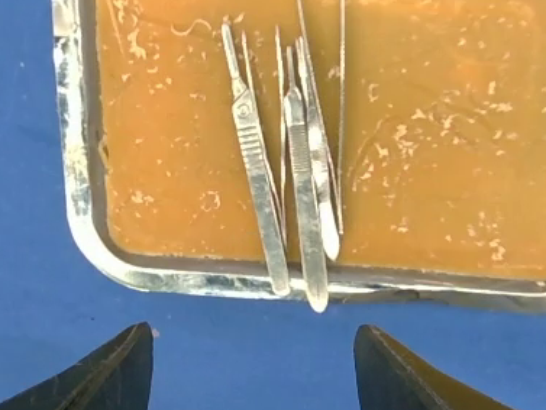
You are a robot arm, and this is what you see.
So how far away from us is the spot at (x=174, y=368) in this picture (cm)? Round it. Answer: Approx. 30 centimeters
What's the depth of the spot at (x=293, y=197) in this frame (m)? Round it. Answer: Approx. 0.27 meters
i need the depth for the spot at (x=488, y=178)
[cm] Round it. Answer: Approx. 26 centimeters
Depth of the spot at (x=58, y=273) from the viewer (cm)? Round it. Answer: Approx. 30 centimeters
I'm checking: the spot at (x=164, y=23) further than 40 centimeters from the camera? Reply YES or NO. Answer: NO
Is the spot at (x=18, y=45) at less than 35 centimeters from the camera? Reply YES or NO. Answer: YES
